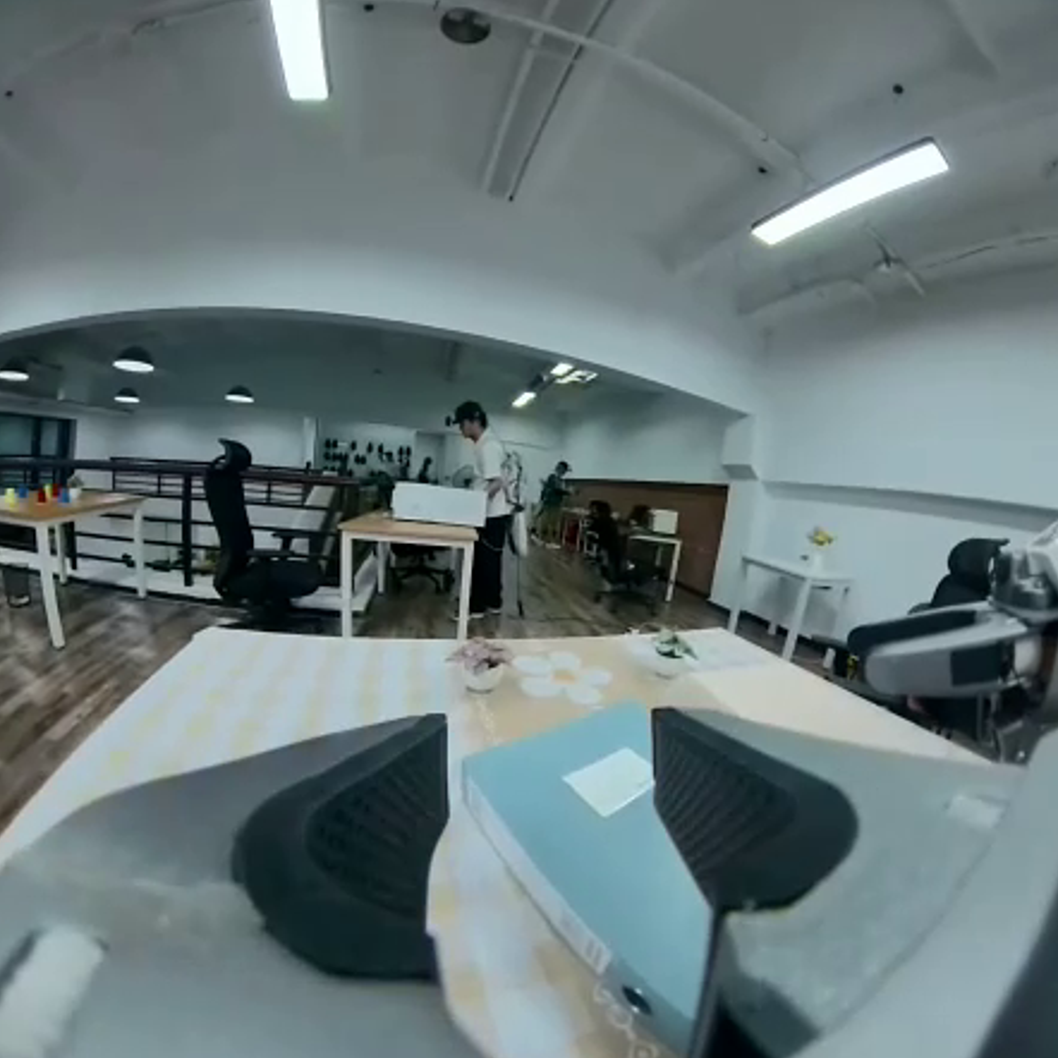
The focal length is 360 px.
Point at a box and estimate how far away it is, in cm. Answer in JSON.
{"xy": [417, 503], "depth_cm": 229.0}
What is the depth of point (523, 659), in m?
0.640
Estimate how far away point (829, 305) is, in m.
2.349
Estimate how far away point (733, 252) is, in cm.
235.2
